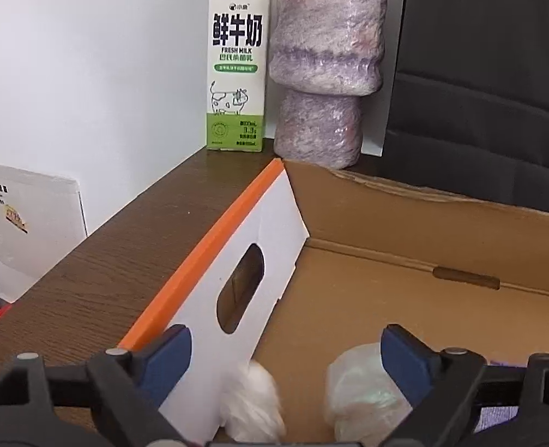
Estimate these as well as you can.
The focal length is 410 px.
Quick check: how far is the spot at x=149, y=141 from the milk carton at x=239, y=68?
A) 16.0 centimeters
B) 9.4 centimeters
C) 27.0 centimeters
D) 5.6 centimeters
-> C) 27.0 centimeters
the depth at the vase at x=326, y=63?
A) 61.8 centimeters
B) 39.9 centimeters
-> B) 39.9 centimeters
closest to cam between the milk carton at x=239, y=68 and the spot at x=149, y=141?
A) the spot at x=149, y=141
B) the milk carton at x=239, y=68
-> B) the milk carton at x=239, y=68
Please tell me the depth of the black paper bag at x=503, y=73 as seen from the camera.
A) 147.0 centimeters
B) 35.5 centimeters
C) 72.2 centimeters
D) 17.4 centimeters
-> B) 35.5 centimeters
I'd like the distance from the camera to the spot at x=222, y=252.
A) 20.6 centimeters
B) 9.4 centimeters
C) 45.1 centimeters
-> A) 20.6 centimeters
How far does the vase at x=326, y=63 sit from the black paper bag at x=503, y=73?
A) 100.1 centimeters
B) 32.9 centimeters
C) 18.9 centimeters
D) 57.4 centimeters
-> C) 18.9 centimeters
